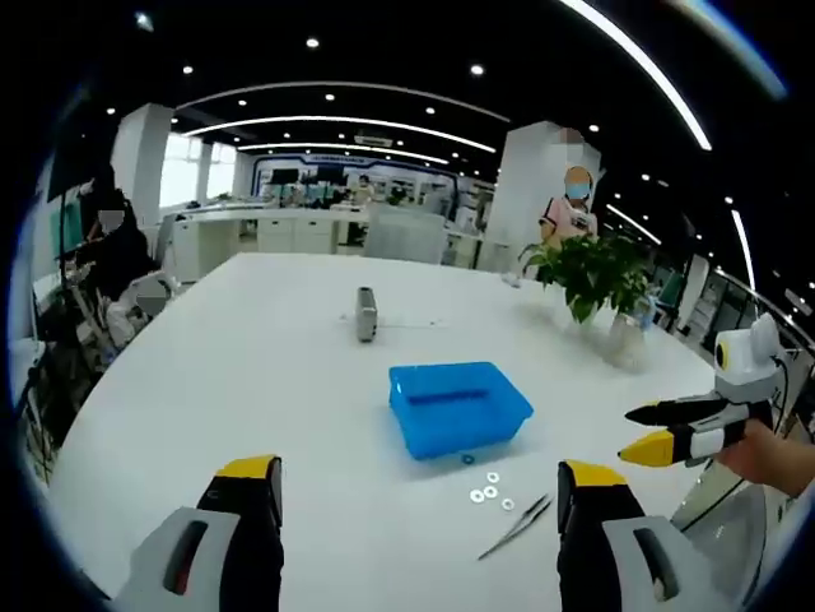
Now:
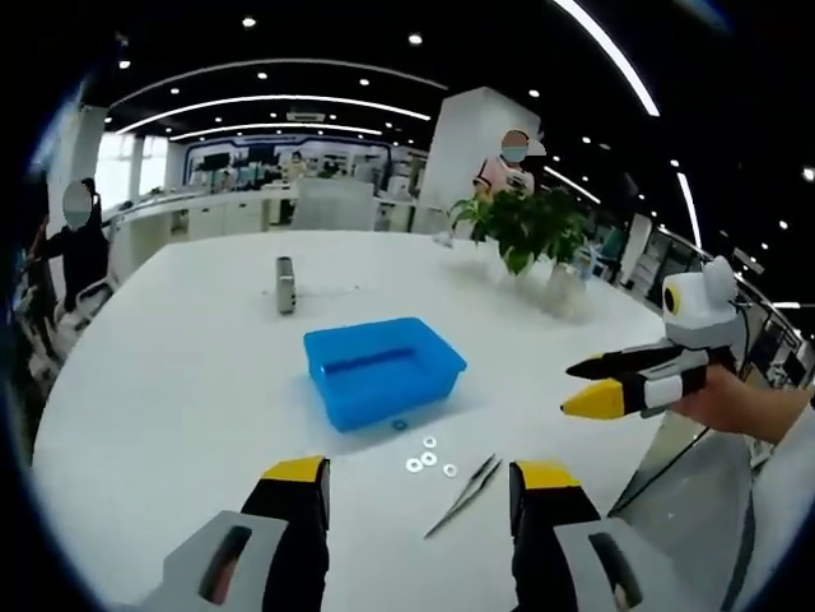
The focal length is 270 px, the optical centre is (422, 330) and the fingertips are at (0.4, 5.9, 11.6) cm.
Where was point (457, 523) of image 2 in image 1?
[508, 549]
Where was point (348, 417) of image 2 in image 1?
[425, 448]
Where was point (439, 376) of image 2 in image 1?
[508, 420]
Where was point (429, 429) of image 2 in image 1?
[494, 465]
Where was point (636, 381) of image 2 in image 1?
[685, 432]
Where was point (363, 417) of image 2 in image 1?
[437, 449]
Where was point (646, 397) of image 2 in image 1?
[692, 447]
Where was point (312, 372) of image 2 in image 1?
[393, 404]
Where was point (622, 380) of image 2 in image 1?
[673, 431]
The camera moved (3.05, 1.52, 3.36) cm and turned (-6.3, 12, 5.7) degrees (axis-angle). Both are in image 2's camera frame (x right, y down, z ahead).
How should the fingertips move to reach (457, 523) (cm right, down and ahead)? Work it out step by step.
Same point in image 1: (508, 549)
Lens distortion: too large to triangulate
Depth ≈ 20.0 cm
Right of the camera ≈ 3.2 cm
Down from the camera ≈ 17.6 cm
From the fingertips = (right, down, depth) − fingertips = (3.2, 17.6, 20.0) − (0.4, 5.9, 11.6) = (2.8, 11.7, 8.4) cm
Between the fingers? no
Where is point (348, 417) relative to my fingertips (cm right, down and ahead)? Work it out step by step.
Same point in image 1: (425, 448)
Lens distortion: too large to triangulate
Depth ≈ 25.5 cm
Right of the camera ≈ -7.5 cm
Down from the camera ≈ 8.8 cm
From the fingertips = (right, down, depth) − fingertips = (-7.5, 8.8, 25.5) − (0.4, 5.9, 11.6) = (-7.9, 2.9, 13.9) cm
Between the fingers? no
